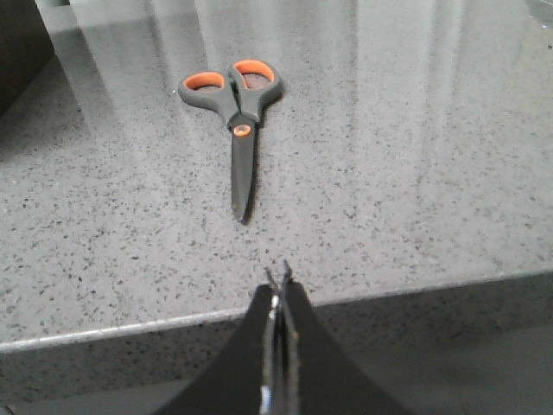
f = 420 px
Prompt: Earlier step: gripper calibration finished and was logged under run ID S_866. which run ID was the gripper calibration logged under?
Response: The gripper calibration was logged under run ID S_866.

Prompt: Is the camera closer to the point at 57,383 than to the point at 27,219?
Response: Yes.

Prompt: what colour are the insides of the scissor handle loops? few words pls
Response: Orange

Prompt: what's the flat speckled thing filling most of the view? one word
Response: Countertop

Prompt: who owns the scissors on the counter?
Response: I can't tell who owns the scissors from the photo.

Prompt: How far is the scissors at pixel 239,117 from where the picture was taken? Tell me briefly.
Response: 28.2 cm or so.

